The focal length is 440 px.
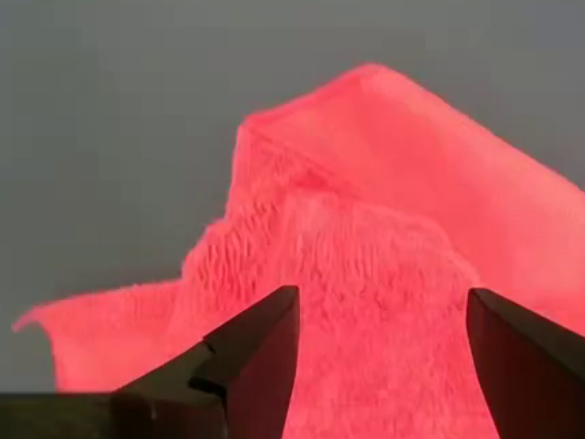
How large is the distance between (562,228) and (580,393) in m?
0.13

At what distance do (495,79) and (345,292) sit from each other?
0.366 feet

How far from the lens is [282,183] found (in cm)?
19.8

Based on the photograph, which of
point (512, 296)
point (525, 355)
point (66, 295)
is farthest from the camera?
point (66, 295)

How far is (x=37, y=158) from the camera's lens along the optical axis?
0.25m

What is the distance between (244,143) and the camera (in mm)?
209

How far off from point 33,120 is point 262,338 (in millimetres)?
235

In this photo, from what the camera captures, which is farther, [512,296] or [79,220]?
[79,220]

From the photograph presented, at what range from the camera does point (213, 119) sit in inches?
8.70

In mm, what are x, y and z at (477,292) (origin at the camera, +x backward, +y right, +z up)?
(-96, 42, -17)

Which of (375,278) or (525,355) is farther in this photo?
(375,278)

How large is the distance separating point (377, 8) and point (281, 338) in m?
0.17

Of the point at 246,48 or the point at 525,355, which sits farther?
the point at 246,48

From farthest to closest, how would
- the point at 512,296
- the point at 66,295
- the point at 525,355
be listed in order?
1. the point at 66,295
2. the point at 512,296
3. the point at 525,355

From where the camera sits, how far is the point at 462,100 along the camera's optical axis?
0.18 metres

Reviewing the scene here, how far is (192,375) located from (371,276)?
0.416 feet

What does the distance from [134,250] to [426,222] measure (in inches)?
5.65

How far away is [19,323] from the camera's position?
0.814ft

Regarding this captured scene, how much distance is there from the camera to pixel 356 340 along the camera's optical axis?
7.20 inches

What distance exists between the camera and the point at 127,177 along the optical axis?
0.766 ft

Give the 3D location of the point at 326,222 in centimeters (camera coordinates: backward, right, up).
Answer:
(-18.9, 1.5, -0.2)

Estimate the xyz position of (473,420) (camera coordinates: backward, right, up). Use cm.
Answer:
(-16.8, 7.3, -8.1)

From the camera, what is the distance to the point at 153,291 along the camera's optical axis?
0.22m
